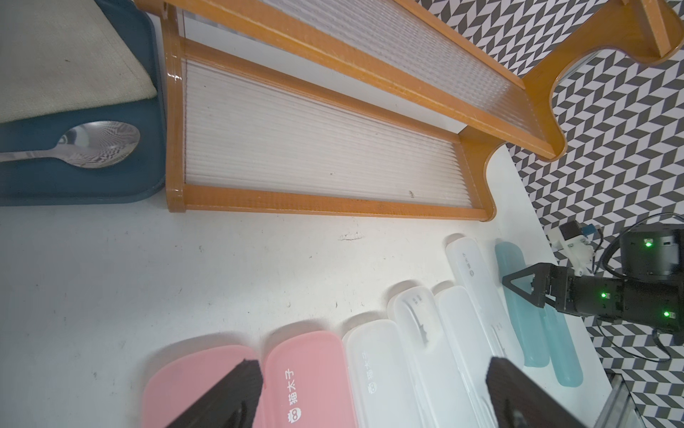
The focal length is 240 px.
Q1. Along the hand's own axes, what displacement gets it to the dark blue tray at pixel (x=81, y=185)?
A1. The fingertips will meet the dark blue tray at pixel (x=81, y=185) after a gripper-frame move of 22.1 centimetres to the left, 3.1 centimetres up and 12.1 centimetres forward.

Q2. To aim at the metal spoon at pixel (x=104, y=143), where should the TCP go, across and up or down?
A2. Approximately 20.8 centimetres to the left and 5.8 centimetres up.

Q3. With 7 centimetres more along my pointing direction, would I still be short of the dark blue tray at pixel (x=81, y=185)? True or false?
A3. true

